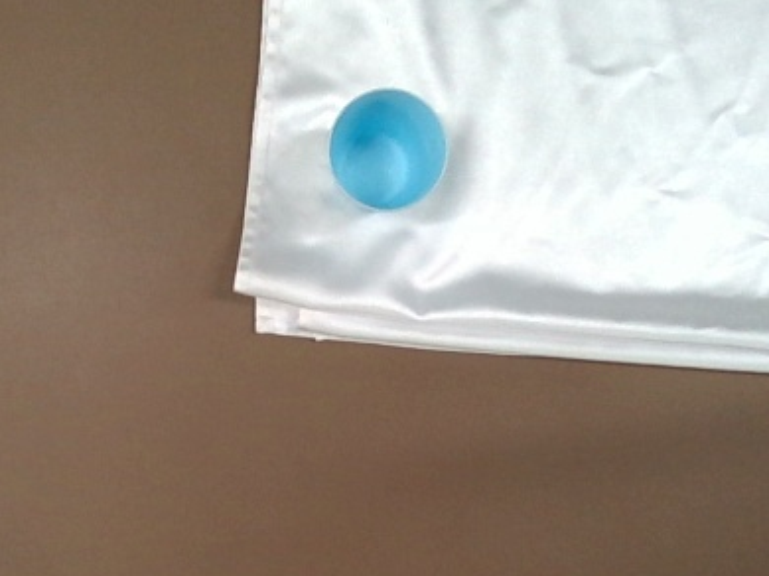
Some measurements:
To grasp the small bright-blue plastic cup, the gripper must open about 8 centimeters.
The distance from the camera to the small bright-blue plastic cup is 51 centimeters.
